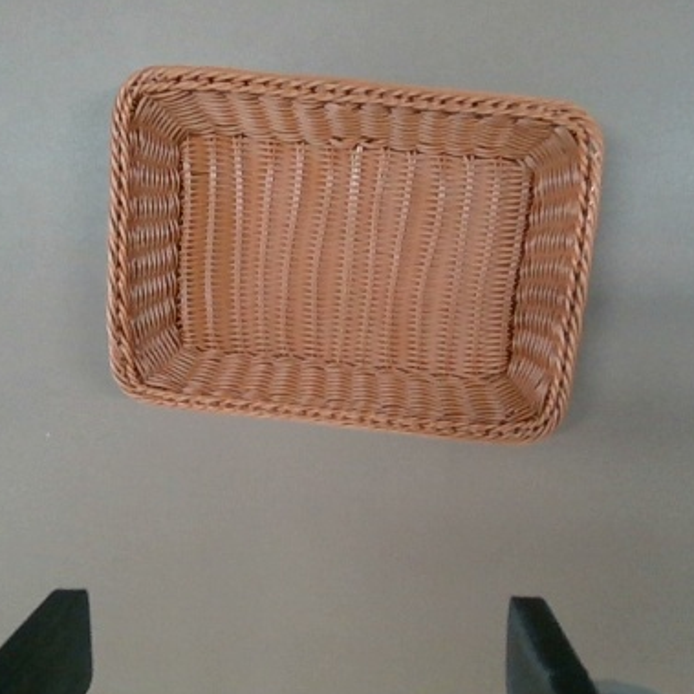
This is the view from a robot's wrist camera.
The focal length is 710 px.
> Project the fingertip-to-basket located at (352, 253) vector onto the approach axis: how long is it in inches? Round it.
Roughly 16 inches
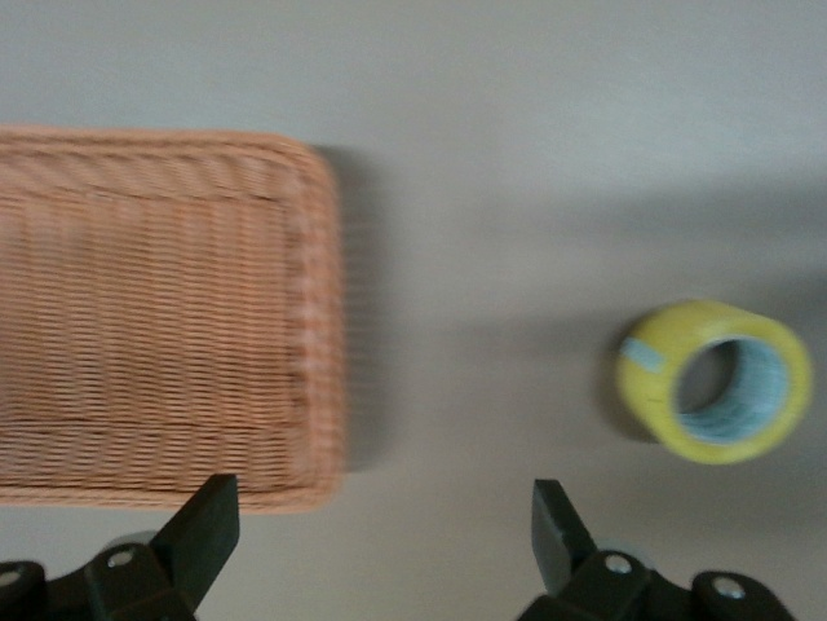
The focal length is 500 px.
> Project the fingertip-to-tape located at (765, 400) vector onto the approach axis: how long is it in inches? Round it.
Roughly 7 inches
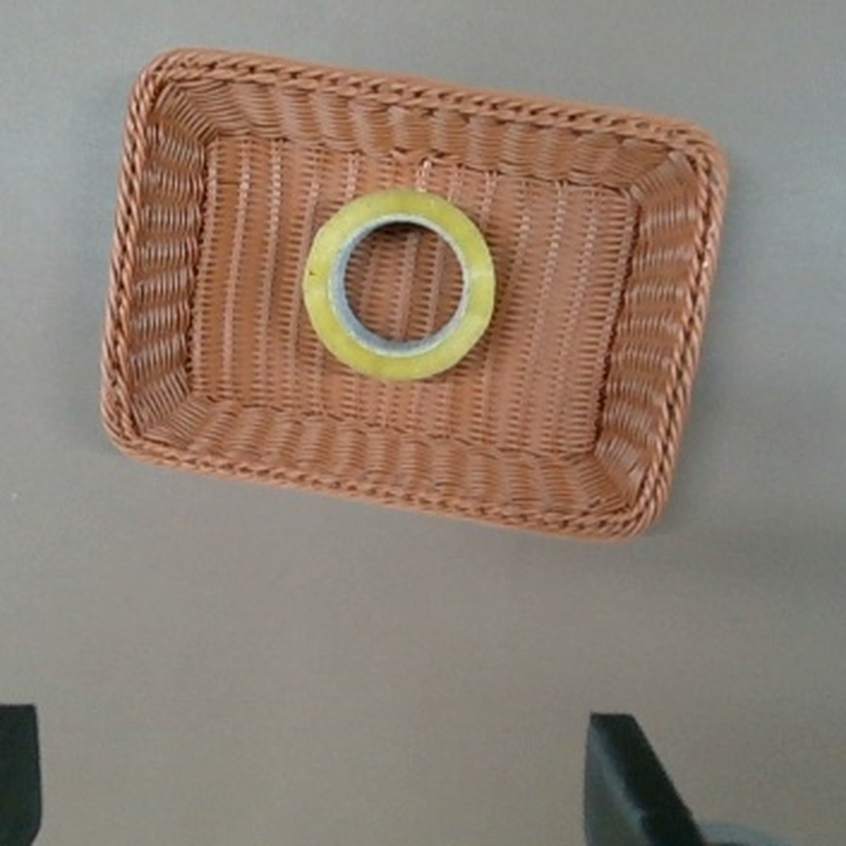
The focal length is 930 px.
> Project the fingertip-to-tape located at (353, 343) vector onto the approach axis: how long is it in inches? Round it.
Roughly 16 inches
